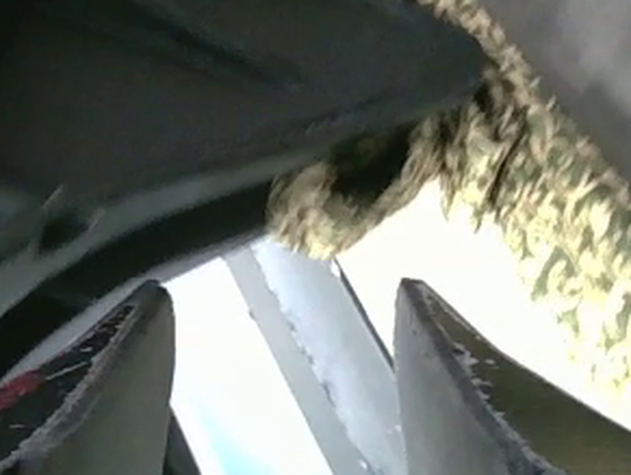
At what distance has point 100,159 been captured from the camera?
12.5 centimetres

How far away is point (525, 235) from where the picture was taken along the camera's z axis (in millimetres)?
166

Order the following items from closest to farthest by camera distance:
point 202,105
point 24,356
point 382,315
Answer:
point 202,105 < point 24,356 < point 382,315

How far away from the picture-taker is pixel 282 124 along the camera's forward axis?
13.4 centimetres

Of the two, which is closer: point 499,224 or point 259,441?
point 499,224

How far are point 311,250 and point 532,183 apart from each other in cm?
4.4

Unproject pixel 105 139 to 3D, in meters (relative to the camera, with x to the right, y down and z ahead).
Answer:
(-0.032, -0.015, 0.127)

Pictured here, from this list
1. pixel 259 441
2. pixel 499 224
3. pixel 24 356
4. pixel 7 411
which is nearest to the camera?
pixel 7 411

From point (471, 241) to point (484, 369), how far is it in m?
0.101

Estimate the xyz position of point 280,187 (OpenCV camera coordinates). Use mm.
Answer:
(-7, -10, 162)

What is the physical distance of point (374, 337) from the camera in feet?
0.933

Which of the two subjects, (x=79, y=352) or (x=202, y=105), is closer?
(x=79, y=352)

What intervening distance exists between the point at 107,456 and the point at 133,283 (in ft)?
0.235

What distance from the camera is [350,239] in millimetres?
168

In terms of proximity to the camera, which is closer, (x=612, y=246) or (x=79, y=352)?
(x=79, y=352)

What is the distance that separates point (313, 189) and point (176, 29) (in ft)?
0.141

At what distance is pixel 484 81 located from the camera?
0.157 m

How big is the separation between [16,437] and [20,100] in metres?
0.061

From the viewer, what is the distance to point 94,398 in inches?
3.63

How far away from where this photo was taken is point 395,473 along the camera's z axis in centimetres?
30.8

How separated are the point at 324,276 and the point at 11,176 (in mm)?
191

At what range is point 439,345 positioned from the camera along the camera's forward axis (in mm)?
111

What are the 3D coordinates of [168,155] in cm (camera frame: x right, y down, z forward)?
(-2.2, -1.2, 12.7)
